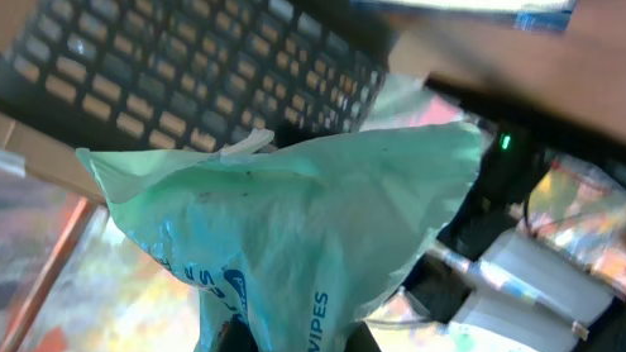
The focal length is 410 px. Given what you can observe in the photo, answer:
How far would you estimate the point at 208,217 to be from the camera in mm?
79

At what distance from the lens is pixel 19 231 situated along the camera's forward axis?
34.26 inches

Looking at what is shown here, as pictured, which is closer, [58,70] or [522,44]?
[522,44]

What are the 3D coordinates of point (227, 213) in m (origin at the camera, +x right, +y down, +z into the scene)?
(-0.017, 0.007, 0.079)

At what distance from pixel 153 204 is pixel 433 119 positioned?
3.503 feet

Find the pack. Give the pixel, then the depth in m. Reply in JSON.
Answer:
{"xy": [302, 241], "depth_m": 0.075}

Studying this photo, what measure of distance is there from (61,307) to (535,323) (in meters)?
1.015

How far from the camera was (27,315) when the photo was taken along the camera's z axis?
0.945 meters

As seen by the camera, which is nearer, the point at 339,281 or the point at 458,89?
the point at 339,281

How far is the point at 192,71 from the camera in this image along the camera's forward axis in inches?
16.08

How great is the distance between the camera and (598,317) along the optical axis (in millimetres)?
489

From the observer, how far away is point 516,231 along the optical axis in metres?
0.434

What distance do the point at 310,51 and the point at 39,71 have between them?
10.53 inches

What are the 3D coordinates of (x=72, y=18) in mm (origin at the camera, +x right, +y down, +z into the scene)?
(-224, -147, 365)

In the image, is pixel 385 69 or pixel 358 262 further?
pixel 385 69

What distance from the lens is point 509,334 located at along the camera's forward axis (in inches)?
18.85

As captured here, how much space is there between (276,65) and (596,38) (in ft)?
0.947

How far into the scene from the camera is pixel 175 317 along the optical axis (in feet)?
3.556
